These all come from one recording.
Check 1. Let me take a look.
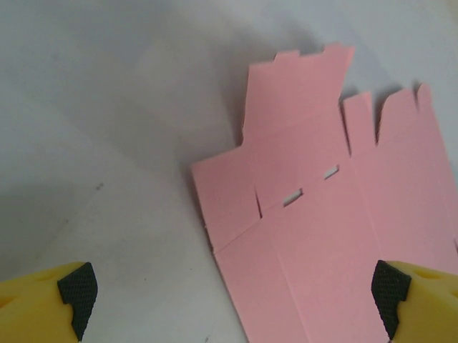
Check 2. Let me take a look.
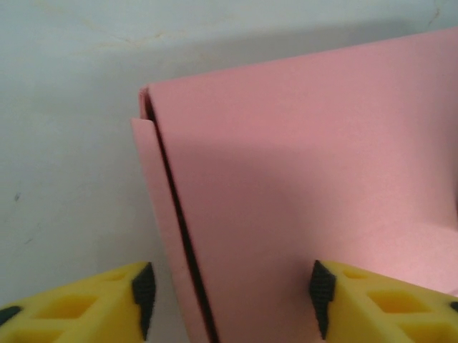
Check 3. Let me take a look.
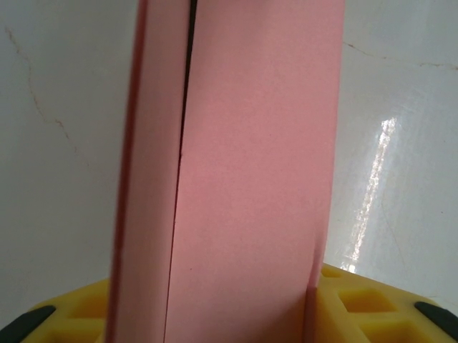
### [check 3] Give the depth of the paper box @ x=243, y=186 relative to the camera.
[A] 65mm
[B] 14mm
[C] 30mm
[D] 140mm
A

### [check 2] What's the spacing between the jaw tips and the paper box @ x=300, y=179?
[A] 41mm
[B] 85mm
A

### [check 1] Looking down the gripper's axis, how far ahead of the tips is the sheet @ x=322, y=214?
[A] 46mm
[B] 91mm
B

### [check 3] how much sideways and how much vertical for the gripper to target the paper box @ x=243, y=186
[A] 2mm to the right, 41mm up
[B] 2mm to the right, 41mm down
A

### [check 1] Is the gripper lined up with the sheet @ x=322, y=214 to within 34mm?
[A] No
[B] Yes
A

